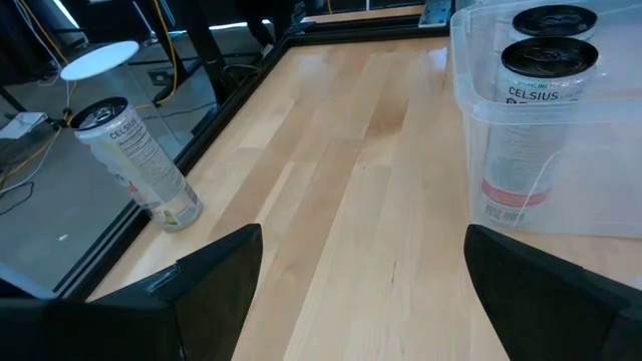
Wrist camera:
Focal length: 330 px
1. camera distance: the point at (231, 30) less than the soda can at pixel (135, 159)? Answer yes or no.
No.
2. In terms of distance to the camera, which is greater: the point at (19, 142) or the point at (187, 298)?
Seen from the camera, of the point at (19, 142) and the point at (187, 298) the further one is the point at (19, 142).
3. If I'm looking through this camera, how far away is the point at (73, 176)? No need to be exact.
Looking through the camera, the point at (73, 176) is about 218cm away.
4. What's the 3D distance the point at (19, 142) to the soda can at pixel (135, 159)? No need to be exact.
Measured point to point, the point at (19, 142) and the soda can at pixel (135, 159) are 339cm apart.
5. need distance the point at (218, 174) to the point at (568, 76)
No need to be exact.
The distance separating the point at (218, 174) and the point at (568, 76) is roughly 40cm.
6. Quick one: the point at (218, 174) or the point at (568, 76), which is farther out from the camera?
Between the point at (568, 76) and the point at (218, 174), the one lying at greater depth is the point at (218, 174).
